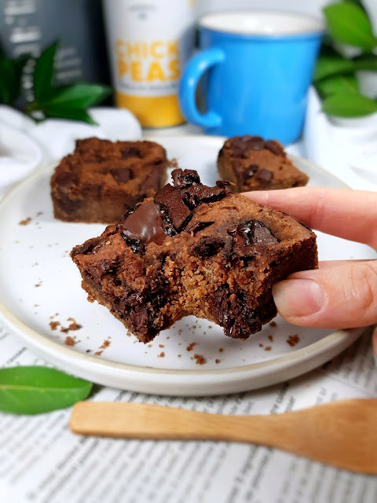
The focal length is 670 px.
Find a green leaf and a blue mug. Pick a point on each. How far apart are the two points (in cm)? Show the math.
Green leaf: pixel (77, 96), depth ≈ 43.9 cm
Blue mug: pixel (251, 74), depth ≈ 40.6 cm
Difference in the image plane ≈ 11.1 cm
Depth difference = 43.9 − 40.6 = 3.3 cm
Distance = √(difference in the image plane² + depth difference²) = √(11.1² + 3.3²) = 11.6 cm
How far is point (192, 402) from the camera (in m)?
0.257
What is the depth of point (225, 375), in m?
0.249
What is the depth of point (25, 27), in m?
0.425
